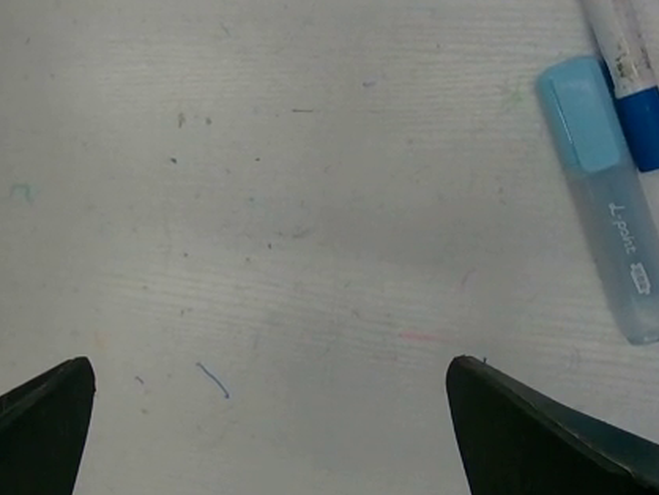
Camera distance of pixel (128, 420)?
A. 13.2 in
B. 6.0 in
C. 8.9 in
A.
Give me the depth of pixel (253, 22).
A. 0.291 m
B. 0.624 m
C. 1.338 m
A.
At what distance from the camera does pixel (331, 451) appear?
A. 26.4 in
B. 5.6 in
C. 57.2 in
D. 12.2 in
D.
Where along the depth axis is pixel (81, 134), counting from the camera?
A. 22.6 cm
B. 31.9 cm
B.
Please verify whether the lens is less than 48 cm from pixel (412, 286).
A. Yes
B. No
A.
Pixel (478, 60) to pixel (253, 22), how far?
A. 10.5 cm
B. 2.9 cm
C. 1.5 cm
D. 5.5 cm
A.
